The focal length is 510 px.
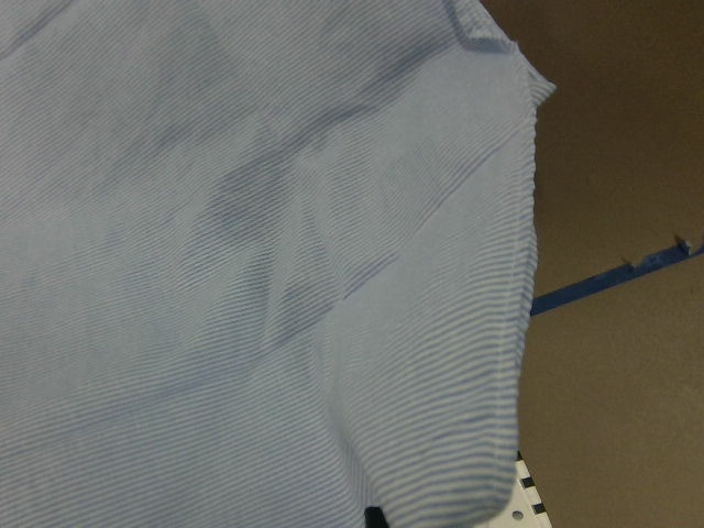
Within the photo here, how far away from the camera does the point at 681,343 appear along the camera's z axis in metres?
0.30

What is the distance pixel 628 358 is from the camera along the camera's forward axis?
0.30 metres

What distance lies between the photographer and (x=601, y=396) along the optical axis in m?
0.31

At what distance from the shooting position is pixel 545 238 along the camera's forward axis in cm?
29.9

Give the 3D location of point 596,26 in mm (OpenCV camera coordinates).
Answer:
(133, -129, 277)

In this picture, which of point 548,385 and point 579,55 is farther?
point 548,385

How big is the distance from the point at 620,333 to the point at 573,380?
0.04 meters

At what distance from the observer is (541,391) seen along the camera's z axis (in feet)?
1.03

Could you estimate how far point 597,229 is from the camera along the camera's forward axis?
294mm

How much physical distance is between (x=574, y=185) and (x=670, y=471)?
0.18 meters

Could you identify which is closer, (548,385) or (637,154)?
(637,154)

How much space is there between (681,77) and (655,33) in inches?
1.10

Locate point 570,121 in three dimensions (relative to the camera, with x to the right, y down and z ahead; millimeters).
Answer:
(122, -79, 287)

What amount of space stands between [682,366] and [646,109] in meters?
0.15

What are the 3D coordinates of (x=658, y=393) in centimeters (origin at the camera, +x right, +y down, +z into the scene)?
(18.2, 7.8, 30.3)

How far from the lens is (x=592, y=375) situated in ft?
1.01

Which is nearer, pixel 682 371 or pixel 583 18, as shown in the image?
pixel 583 18

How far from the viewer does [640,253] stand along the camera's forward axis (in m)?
0.29

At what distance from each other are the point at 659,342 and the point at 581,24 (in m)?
0.19

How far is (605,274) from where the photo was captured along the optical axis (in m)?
0.30

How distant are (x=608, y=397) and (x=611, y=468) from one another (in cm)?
4.6
